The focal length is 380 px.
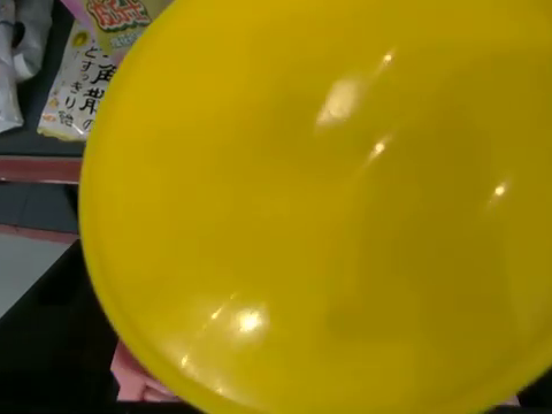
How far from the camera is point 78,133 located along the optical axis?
0.47 meters

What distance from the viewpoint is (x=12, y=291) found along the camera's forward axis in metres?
1.07

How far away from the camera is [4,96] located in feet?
1.71

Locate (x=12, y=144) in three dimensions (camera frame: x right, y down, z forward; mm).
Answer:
(-372, -88, 528)

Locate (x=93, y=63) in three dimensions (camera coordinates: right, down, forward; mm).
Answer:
(-234, -184, 484)

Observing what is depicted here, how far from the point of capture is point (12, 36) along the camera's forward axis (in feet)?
1.74

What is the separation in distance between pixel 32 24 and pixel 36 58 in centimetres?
5.4

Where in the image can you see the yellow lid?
[351, 196]

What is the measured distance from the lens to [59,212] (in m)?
1.01

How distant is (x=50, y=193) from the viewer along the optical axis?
1036mm

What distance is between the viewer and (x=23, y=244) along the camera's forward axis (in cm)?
109.1

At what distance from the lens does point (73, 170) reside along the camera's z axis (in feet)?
1.67
